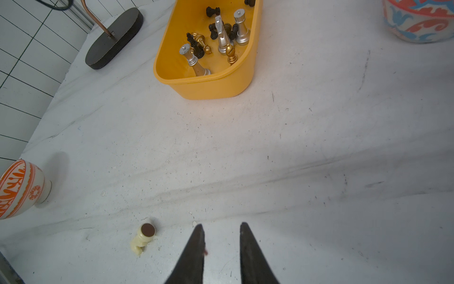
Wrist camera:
Q1. To reach the small brown pawn at (x=230, y=51), how far do I go left or right, up or down, forward or back?
A1. right: 1.2 centimeters, up: 9.4 centimeters and forward: 19.5 centimeters

Q2. From this vantage point, how far off is the orange-patterned bowl at (x=33, y=187)?
A2. about 31.8 centimeters

Q3. Relative to my gripper, is the orange-patterned bowl at (x=33, y=187) on the left or the right?
A3. left

